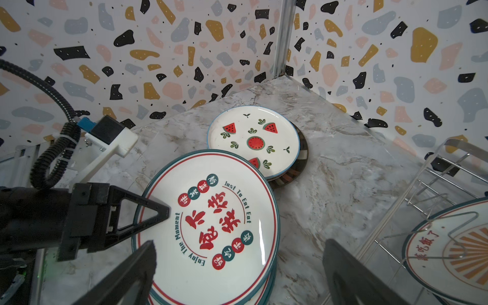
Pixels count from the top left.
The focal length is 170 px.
the watermelon plate at [253, 139] side relative to gripper (left/right) = right
required lateral move for the red-lettered plate at [211, 224] = left
camera-to-red-lettered plate at [211, 224] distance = 24.3 cm
the dark striped plate at [298, 164] side relative to gripper (left/right) = right
depth reading for the watermelon plate at [253, 139] = 39.1 cm
